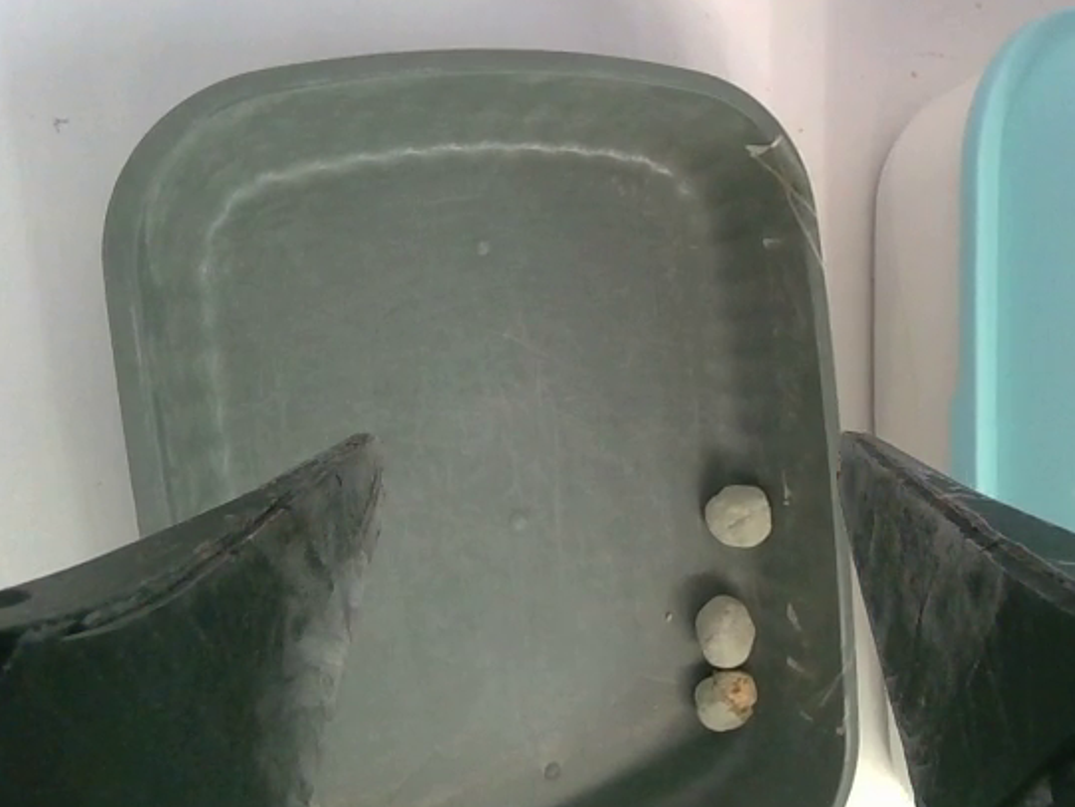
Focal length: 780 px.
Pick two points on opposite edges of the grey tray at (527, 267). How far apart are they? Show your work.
Real size ≈ 25.7 cm
Edge pixels: (132, 476), (833, 426)
Size in the image = √((833 − 132)² + (476 − 426)²) = 703 px
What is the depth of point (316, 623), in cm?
11.7
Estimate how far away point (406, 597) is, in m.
0.315
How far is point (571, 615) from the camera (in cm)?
34.8
